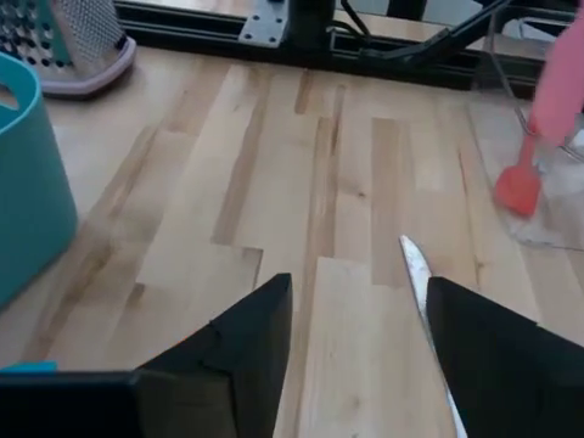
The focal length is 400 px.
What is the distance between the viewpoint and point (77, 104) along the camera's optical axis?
0.423 metres

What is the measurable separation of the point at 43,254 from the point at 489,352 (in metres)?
0.301

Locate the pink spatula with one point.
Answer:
[565,73]

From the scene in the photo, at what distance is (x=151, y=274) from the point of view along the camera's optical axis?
0.989 ft

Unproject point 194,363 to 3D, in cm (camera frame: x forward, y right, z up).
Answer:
(6.2, -1.5, -2.2)

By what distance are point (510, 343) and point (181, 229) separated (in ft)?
0.962

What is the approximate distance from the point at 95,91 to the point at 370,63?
1.027 ft

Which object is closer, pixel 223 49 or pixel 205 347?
pixel 205 347

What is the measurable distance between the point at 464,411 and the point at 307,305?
0.211 meters

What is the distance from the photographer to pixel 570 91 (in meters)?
0.286

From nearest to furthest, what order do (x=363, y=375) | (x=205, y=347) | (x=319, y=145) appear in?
(x=205, y=347)
(x=363, y=375)
(x=319, y=145)

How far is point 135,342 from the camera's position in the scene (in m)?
0.268

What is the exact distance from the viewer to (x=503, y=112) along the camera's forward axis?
364mm

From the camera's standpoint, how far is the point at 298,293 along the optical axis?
0.295 meters

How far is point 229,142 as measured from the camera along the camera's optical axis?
399 mm

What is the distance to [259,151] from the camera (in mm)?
394

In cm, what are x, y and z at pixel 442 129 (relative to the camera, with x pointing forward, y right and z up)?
(43.4, 17.0, 10.1)

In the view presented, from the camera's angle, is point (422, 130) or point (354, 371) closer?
point (354, 371)
